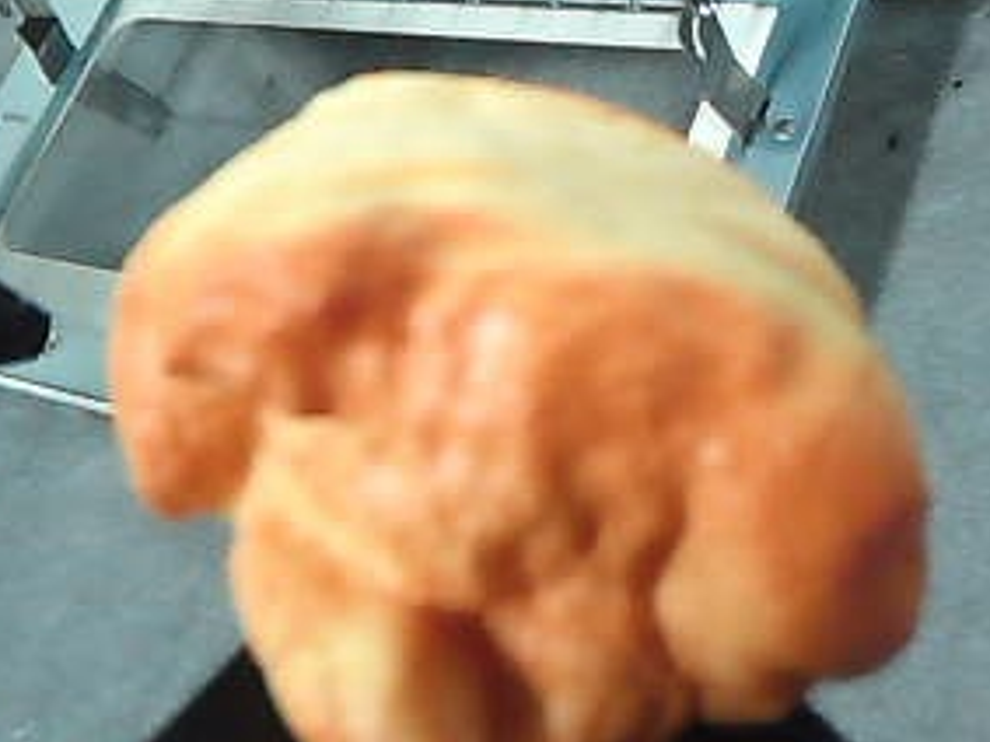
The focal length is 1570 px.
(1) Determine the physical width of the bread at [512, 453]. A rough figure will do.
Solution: 4 cm
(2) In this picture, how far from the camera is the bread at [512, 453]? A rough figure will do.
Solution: 8 cm
